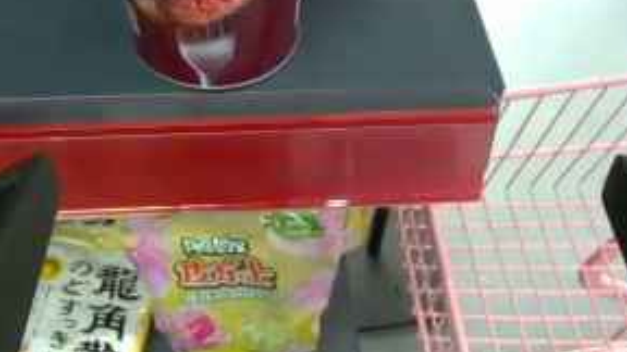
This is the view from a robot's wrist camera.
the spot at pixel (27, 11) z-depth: 29 cm
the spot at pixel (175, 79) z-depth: 26 cm
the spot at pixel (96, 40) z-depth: 28 cm
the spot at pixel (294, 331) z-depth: 60 cm
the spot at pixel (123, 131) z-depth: 26 cm
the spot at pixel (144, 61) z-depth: 27 cm
